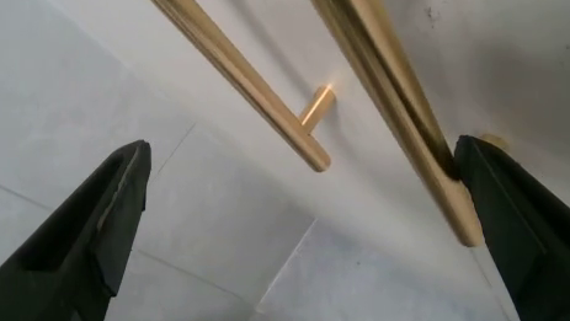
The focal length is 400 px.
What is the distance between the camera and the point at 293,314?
776mm

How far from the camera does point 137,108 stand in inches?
20.65

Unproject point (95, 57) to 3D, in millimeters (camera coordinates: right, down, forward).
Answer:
(-225, -123, 473)

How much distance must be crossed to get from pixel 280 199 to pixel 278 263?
0.14 metres

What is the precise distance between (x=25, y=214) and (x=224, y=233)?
29.9 centimetres

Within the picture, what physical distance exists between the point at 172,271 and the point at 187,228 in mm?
77

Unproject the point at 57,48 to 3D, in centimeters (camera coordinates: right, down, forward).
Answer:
(-25.5, -12.5, 44.3)

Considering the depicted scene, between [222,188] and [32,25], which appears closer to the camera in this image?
[32,25]

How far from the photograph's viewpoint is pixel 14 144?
448mm

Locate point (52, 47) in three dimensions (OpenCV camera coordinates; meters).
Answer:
(-0.257, -0.126, 0.438)

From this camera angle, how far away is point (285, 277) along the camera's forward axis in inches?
31.96

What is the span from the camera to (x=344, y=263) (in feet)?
2.49

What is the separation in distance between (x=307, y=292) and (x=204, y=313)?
0.20 meters

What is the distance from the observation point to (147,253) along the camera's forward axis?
60.0 centimetres

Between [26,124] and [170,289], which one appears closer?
[26,124]

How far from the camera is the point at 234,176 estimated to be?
0.65 metres

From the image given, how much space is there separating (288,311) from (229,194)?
0.942 ft

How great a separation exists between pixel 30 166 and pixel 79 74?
0.12 m

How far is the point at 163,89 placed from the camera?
0.52m

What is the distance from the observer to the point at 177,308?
68.0 cm

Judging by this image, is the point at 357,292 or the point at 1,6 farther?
the point at 357,292
